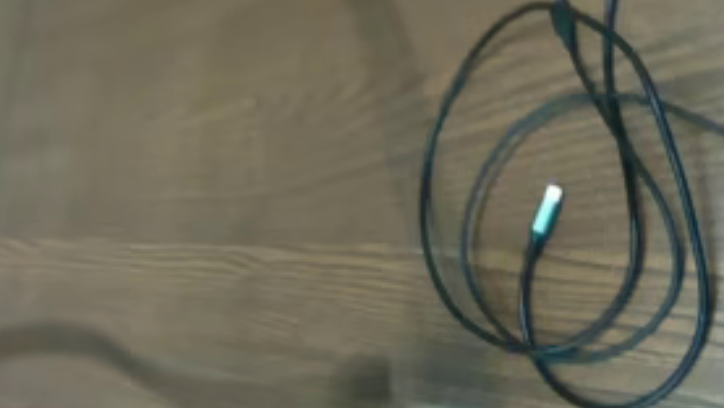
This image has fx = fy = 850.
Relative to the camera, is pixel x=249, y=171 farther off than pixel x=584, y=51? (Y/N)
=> Y
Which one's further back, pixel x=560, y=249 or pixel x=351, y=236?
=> Pixel x=351, y=236
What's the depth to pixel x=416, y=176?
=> 0.561m
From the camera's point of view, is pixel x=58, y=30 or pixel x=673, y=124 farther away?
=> Pixel x=58, y=30
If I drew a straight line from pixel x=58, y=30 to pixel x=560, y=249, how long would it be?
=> 0.731m
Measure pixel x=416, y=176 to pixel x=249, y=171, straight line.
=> 0.182m
